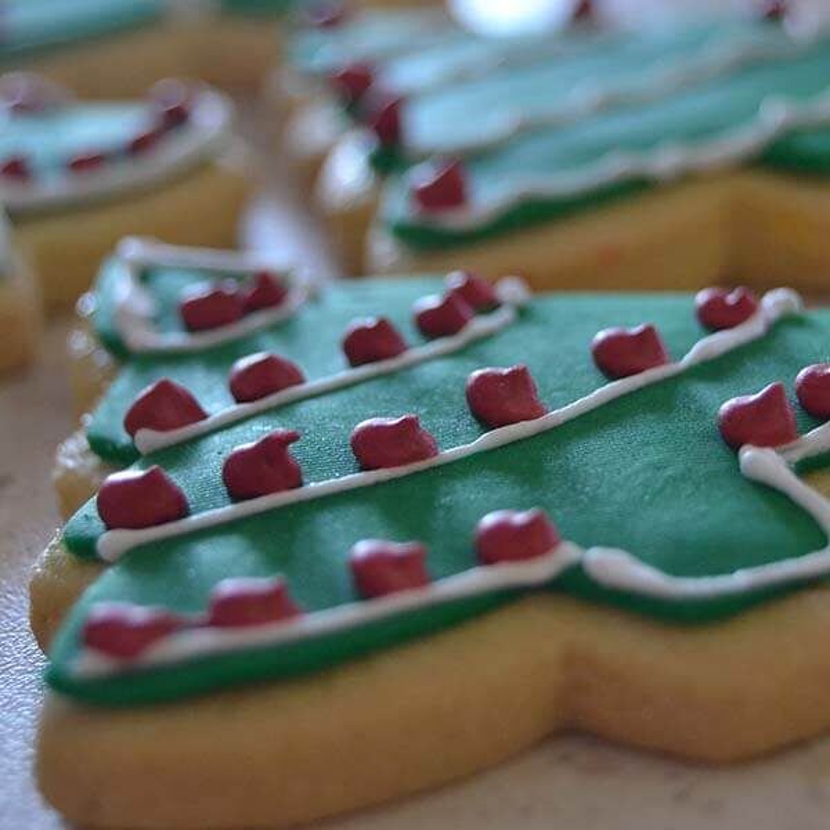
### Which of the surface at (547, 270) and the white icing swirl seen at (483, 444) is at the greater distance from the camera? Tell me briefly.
the surface at (547, 270)

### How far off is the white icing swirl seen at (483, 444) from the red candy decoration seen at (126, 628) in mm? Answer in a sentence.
That's roughly 28 mm.

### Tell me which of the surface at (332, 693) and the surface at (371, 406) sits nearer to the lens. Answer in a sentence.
The nearer one is the surface at (332, 693).

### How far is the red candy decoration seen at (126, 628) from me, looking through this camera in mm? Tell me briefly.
About 122 mm.

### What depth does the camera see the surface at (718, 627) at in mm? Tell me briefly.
Around 126 mm.

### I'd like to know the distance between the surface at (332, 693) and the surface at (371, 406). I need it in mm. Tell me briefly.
About 28 mm apart.

